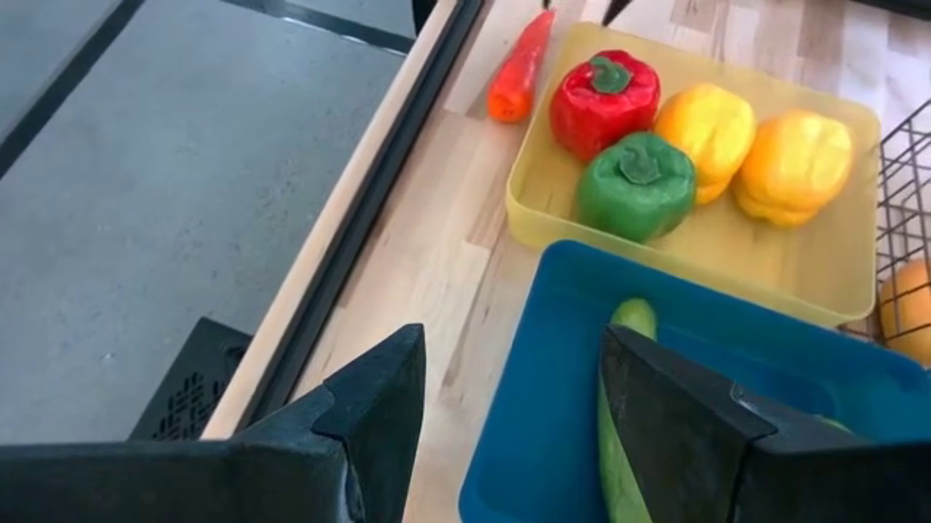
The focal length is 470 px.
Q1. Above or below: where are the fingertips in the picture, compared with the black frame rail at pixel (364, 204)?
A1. below

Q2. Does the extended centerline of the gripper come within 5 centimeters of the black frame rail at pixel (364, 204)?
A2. no

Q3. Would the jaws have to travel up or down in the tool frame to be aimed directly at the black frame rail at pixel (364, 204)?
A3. down

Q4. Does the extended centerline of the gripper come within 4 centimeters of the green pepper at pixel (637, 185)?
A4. no

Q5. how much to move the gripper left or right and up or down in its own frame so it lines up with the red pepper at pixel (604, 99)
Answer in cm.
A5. right 9.0 and up 5.3

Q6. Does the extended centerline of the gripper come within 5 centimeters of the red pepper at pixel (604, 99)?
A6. no

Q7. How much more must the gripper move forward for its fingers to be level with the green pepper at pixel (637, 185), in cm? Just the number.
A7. 22.9

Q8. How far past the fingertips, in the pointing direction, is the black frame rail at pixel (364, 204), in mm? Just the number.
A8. 273

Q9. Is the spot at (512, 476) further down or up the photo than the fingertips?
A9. down

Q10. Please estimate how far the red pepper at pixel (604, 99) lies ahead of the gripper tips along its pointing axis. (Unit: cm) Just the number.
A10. 28.0

